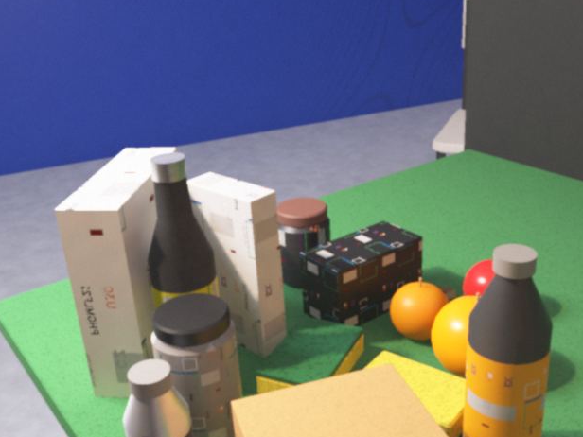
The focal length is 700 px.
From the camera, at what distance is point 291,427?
0.49 m

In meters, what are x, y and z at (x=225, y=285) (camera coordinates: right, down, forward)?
(-0.068, 0.069, 0.727)

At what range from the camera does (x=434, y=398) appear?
1.960 ft

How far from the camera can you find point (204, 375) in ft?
1.82

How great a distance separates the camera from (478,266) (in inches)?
29.92

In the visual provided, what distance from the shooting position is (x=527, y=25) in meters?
1.13

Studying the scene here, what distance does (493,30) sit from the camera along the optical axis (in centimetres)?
118.5

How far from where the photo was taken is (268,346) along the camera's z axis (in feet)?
2.37

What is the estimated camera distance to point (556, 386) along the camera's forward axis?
25.63 inches

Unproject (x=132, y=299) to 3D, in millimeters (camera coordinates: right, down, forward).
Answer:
(-142, 72, 628)

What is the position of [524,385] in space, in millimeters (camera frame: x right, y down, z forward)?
(170, 122, 509)

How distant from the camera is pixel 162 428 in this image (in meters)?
0.49
